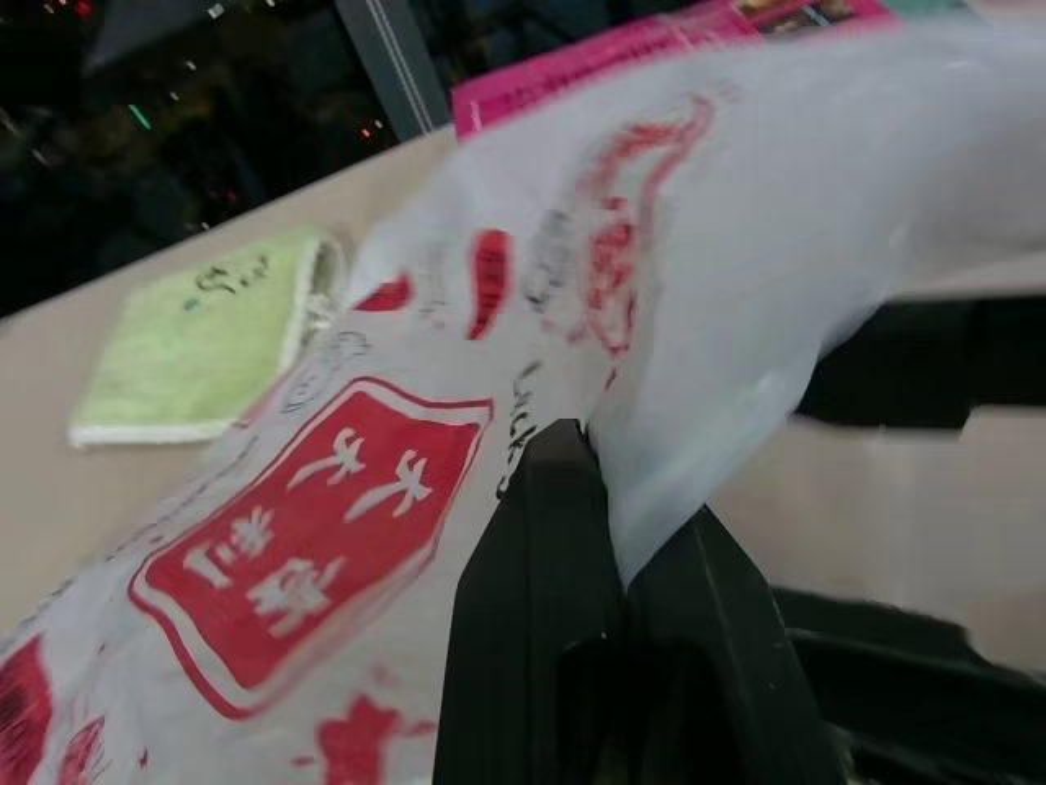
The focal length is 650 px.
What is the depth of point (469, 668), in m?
0.058
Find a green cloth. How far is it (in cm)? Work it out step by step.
Location: (195, 336)
Edges: (88, 445), (320, 232)
Apparent span = √((320 − 88)² + (445 − 232)²) = 315 px
Actual span ≈ 18.6 cm
Depth = focal length × actual span ÷ apparent span = 650 × 18.6 ÷ 315 = 38.4 cm
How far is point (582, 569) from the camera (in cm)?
6.2
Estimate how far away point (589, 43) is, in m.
0.396
